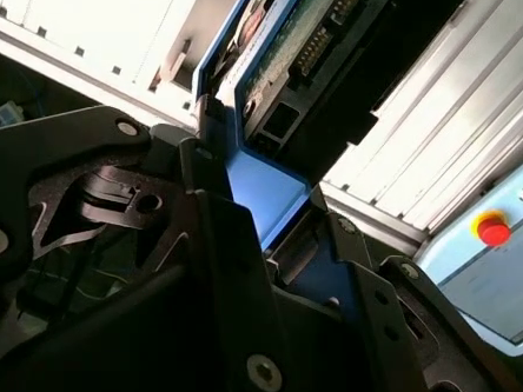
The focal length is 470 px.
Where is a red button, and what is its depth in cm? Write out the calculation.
Location: (492, 230)
Edge pixels: (482, 220), (505, 242)
Size in the image = √((505 - 482)² + (242 - 220)²) = 32 px
Actual size ≈ 3.2 cm
Distance = focal length · actual size / size in the image = 470 · 3.2 / 32 = 47.0 cm
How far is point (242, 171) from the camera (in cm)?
12.8
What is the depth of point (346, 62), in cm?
11.5
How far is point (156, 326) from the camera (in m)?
0.073
